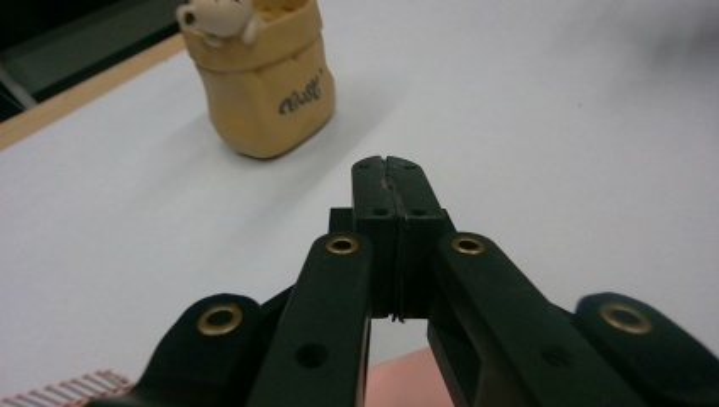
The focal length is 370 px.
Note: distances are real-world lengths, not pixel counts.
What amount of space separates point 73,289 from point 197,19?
0.15 meters

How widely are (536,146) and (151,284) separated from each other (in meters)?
0.22

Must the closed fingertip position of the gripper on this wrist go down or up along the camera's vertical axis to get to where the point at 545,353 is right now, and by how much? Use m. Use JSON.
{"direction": "down", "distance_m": 0.019}

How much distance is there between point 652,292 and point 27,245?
32.1cm

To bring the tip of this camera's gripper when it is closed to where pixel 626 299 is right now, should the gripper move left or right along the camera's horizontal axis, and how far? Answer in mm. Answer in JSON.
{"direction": "right", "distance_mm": 36}

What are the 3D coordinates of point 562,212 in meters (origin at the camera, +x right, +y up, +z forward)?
(0.101, -0.005, 0.183)

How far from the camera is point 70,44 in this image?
1.30 metres

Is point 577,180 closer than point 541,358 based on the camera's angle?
No

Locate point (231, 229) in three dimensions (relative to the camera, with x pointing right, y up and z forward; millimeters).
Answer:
(-70, -14, 201)

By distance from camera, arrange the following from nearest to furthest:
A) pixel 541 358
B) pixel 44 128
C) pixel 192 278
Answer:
pixel 541 358
pixel 192 278
pixel 44 128

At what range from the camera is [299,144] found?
24.3 centimetres

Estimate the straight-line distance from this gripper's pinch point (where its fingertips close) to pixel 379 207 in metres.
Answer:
0.03

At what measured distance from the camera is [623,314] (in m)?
0.06

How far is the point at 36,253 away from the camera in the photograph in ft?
0.68

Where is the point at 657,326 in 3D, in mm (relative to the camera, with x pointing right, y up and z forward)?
(47, -19, 57)

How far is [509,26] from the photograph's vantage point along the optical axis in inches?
12.58

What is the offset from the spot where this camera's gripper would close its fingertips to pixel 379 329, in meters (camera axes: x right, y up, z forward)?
(-0.002, -0.051, 0.043)

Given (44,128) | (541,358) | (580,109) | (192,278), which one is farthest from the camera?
(44,128)

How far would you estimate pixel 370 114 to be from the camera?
0.845 feet

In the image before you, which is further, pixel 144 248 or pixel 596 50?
pixel 596 50

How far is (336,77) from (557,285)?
221 mm

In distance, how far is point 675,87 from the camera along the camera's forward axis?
23.9 cm

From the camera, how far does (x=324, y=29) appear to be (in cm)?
36.0

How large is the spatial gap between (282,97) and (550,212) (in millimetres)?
156

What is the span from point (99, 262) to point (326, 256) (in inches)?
7.30

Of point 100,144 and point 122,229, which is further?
point 100,144

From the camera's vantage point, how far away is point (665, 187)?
18.6 centimetres
